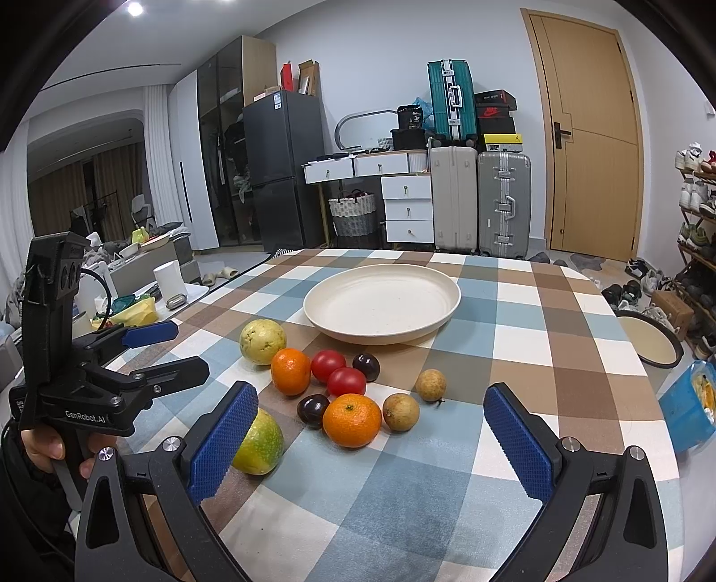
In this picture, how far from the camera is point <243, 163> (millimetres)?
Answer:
approximately 2191 mm
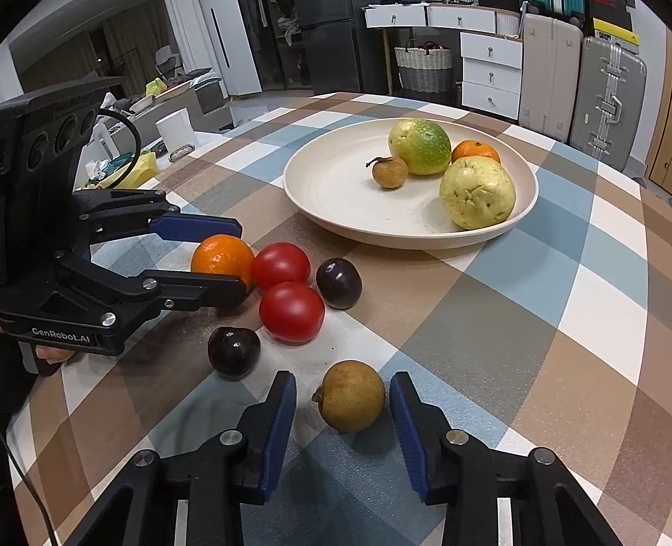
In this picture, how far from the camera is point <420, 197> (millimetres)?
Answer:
approximately 216 mm
